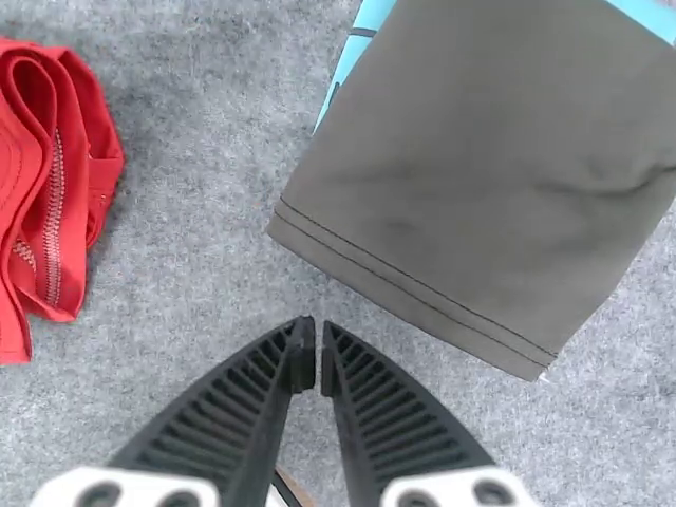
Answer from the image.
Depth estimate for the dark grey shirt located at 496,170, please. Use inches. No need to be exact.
9 in

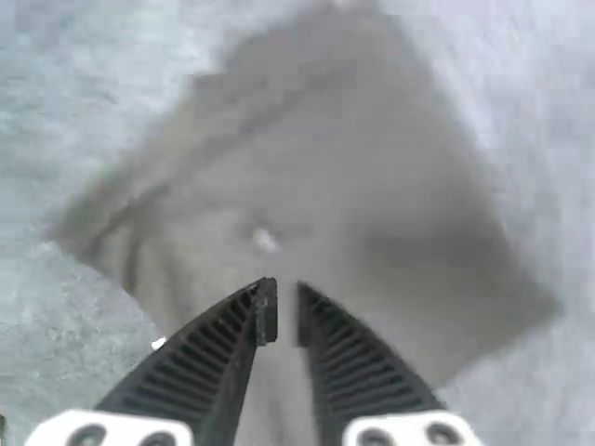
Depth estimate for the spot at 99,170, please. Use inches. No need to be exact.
7 in

